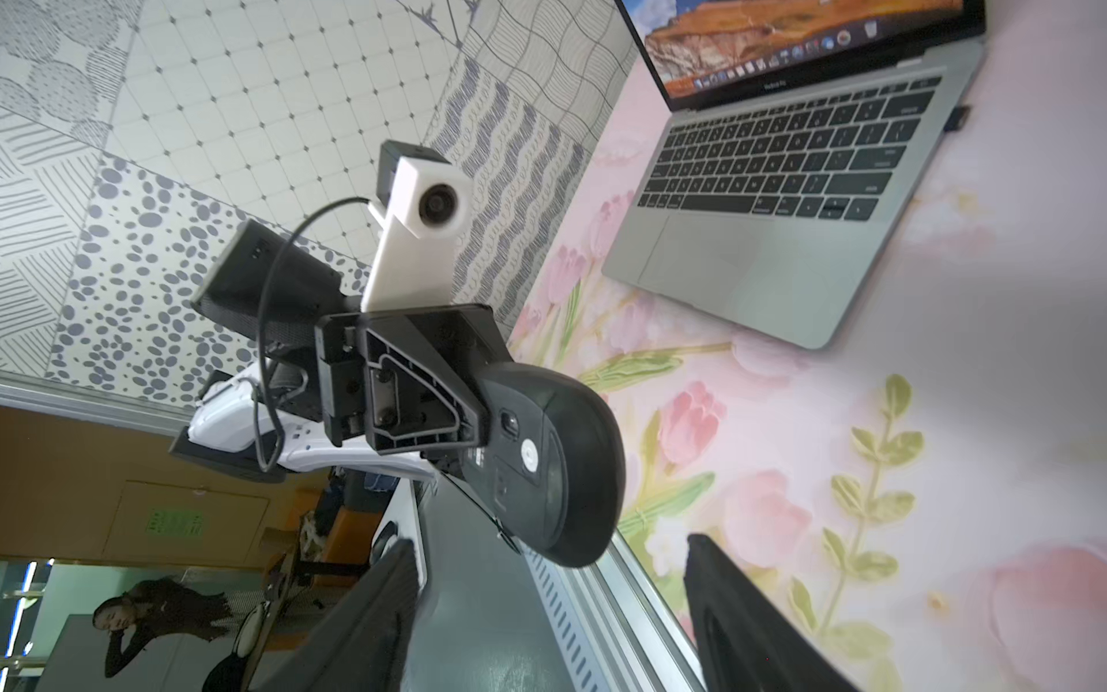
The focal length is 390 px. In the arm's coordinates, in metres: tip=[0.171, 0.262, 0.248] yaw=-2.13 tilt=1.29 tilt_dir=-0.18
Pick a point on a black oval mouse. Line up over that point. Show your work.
Black oval mouse: at (557, 467)
Going straight down, the gripper lands at: (896, 609)
Gap right in the image ≈ -0.008 m
Gap up in the image ≈ 0.026 m
Image right, in the arm's axes = (cos(yaw), sin(yaw)) = (cos(-2.13), sin(-2.13)) = (-0.531, -0.848)
Image up, in the arm's axes = (-sin(yaw), cos(yaw)) = (0.848, -0.531)
Move = gap right · image right + gap up · image up = -0.008 · (-0.531, -0.848) + 0.026 · (0.848, -0.531) = (0.026, -0.007) m
Target = tip + move = (0.171, 0.262) + (0.026, -0.007) = (0.197, 0.255) m
Distance to move = √(0.026² + (-0.007)²) = 0.027 m
Already lined up (within 0.02 m)? 0.027 ≥ 0.02, so no
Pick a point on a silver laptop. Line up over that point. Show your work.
Silver laptop: at (749, 264)
Going straight down, the gripper lands at: (896, 609)
Gap right in the image ≈ 0.001 m
Gap up in the image ≈ 0.241 m
Image right, in the arm's axes = (cos(yaw), sin(yaw)) = (cos(-2.13), sin(-2.13)) = (-0.531, -0.848)
Image up, in the arm's axes = (-sin(yaw), cos(yaw)) = (0.848, -0.531)
Move = gap right · image right + gap up · image up = 0.001 · (-0.531, -0.848) + 0.241 · (0.848, -0.531) = (0.204, -0.129) m
Target = tip + move = (0.171, 0.262) + (0.204, -0.129) = (0.375, 0.133) m
Distance to move = √(0.204² + (-0.129)²) = 0.241 m
Already lined up (within 0.02 m)? 0.241 ≥ 0.02, so no
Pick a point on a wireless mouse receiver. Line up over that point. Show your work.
Wireless mouse receiver: at (959, 117)
Going straight down, the gripper lands at: (896, 609)
Gap right in the image ≈ 0.150 m
Gap up in the image ≈ 0.245 m
Image right, in the arm's axes = (cos(yaw), sin(yaw)) = (cos(-2.13), sin(-2.13)) = (-0.531, -0.848)
Image up, in the arm's axes = (-sin(yaw), cos(yaw)) = (0.848, -0.531)
Move = gap right · image right + gap up · image up = 0.150 · (-0.531, -0.848) + 0.245 · (0.848, -0.531) = (0.128, -0.257) m
Target = tip + move = (0.171, 0.262) + (0.128, -0.257) = (0.299, 0.005) m
Distance to move = √(0.128² + (-0.257)²) = 0.287 m
Already lined up (within 0.02 m)? 0.287 ≥ 0.02, so no
